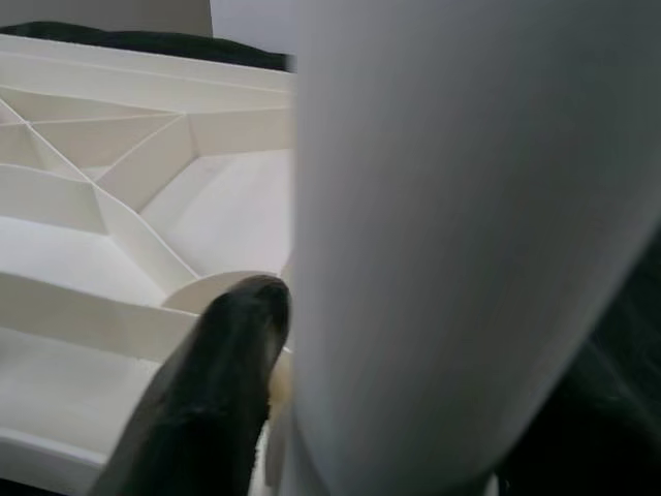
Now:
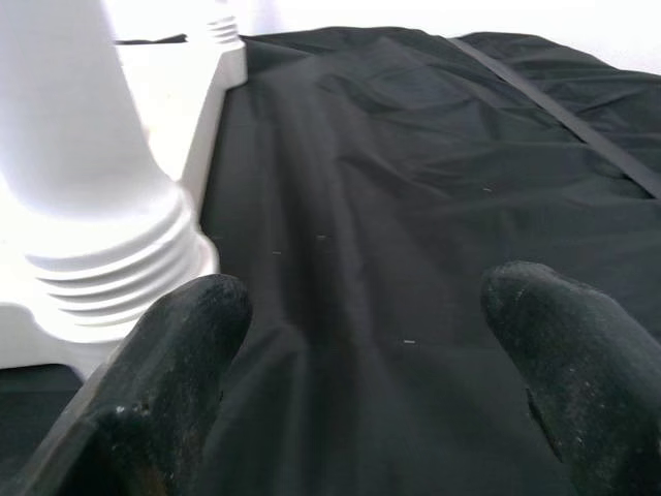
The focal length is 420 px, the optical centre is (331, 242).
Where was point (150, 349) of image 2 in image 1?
on the gripper
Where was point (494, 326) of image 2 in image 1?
on the gripper
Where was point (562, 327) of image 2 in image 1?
on the gripper
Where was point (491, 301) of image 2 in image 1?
on the gripper
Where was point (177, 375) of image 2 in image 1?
on the gripper
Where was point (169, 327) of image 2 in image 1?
on the gripper
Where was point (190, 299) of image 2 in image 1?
on the gripper
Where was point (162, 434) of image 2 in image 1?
on the gripper
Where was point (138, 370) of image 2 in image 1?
on the gripper
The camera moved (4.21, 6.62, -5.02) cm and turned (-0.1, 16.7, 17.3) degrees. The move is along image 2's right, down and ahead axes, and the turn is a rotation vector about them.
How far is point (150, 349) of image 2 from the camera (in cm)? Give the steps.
In image 1: it moves with the camera, so can't triangulate
Depth ~ 6.5 cm
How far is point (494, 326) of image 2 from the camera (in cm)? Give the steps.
In image 1: it moves with the camera, so can't triangulate
Depth ~ 9.4 cm
